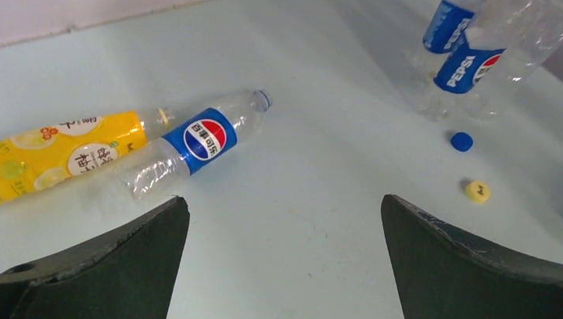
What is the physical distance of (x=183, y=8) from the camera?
2.003ft

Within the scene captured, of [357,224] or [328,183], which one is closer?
[357,224]

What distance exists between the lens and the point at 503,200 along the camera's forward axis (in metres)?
0.47

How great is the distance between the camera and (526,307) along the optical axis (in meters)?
0.06

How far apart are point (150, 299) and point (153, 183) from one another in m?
0.29

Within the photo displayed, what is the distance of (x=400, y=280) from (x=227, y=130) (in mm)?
329

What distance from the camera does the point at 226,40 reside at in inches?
22.70

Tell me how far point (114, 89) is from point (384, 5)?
1.791ft

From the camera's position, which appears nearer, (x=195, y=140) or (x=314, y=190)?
(x=195, y=140)

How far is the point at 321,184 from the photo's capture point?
1.461 ft

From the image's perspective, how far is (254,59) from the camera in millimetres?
559

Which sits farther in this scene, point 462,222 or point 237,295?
point 462,222

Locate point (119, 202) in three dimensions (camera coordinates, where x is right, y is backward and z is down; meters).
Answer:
(-0.192, -0.399, 0.050)

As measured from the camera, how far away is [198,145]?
0.40m

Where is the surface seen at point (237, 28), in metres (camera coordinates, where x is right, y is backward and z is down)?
(-0.078, -0.597, -0.232)

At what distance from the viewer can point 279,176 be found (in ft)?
1.46

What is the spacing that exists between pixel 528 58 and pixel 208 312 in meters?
0.51

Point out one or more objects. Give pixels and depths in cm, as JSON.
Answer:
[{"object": "yellow-orange bottle", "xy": [50, 156], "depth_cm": 35.6}, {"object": "Pepsi bottle", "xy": [199, 138], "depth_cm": 39.9}]
